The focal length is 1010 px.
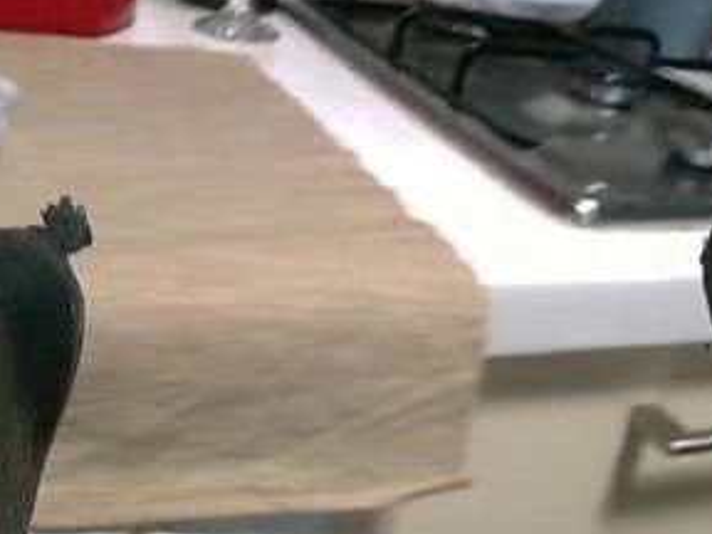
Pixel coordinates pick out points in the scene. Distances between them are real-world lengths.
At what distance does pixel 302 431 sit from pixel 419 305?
6.1 centimetres

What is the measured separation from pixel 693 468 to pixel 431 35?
0.360 m

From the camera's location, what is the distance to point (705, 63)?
2.827 ft

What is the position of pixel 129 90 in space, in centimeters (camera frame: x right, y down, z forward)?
(-11.6, -9.1, 51.2)

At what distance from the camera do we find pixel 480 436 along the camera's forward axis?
17.12 inches

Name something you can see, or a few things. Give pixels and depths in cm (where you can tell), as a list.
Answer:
- gas hob (614, 112): 60.6 cm
- beige cloth (18, 208)

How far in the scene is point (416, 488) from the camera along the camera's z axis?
1.263 feet

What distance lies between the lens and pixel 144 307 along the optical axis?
1.068ft

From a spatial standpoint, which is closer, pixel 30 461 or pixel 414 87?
pixel 30 461

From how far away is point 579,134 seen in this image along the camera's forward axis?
21.86 inches

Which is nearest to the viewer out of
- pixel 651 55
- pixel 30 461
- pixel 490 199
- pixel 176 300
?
pixel 30 461

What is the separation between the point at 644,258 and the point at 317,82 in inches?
9.38

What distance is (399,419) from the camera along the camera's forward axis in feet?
1.221

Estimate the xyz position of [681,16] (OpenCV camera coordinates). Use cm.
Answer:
(27.2, -21.0, 83.9)

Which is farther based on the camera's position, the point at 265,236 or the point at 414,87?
the point at 414,87

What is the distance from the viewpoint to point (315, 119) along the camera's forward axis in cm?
53.1

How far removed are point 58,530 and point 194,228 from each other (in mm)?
116

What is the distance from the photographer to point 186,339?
32.5 centimetres
